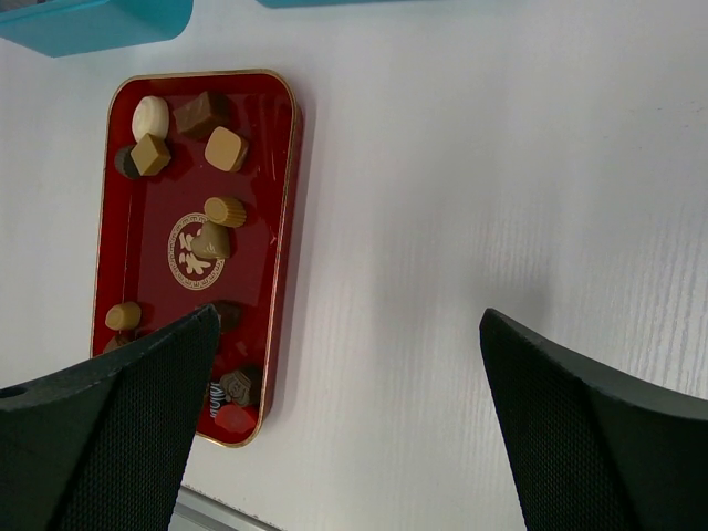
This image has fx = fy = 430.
(1) Could you estimate how far the tray seen at column 281, row 221 is from the camera?
Solution: I'd estimate 25.7 cm.
(2) Of point column 457, row 301 and point column 592, row 437, which sits deeper in the scene?
Solution: Point column 457, row 301 lies farther out.
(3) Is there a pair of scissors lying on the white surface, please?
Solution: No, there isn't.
(4) What's the camera depth reading for point column 548, row 343?
Solution: 11.0 cm from the camera.
(5) From the camera, how far is point column 606, row 54?
Solution: Depth: 20.0 cm.
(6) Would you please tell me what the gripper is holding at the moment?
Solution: The gripper is open and isn't holding anything.
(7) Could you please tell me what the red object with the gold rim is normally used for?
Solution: Holding or serving small items
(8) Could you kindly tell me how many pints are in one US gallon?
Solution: Eight pints
